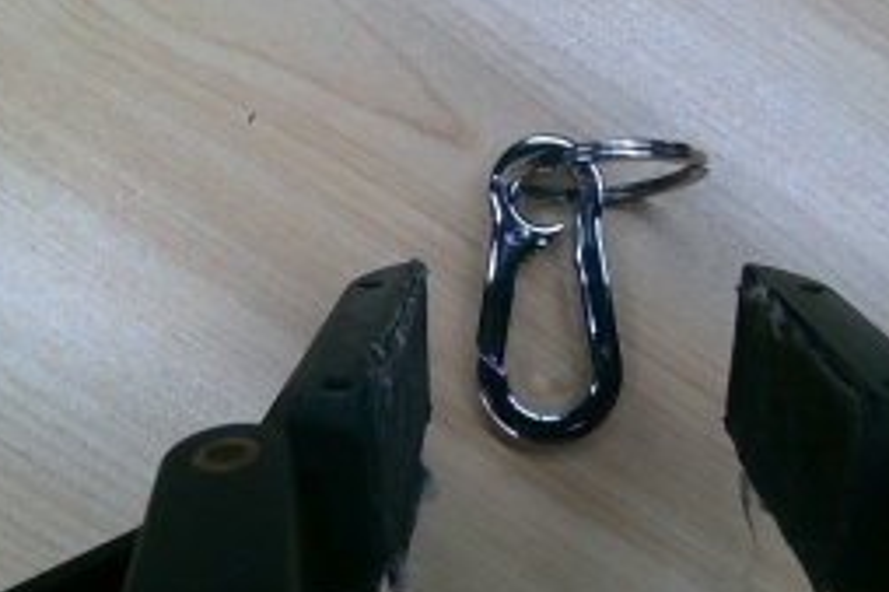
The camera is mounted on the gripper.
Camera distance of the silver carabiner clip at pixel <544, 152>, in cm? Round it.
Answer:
12 centimeters
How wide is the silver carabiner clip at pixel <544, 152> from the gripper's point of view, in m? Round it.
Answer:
0.02 meters
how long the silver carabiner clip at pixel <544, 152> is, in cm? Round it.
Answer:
5 centimeters
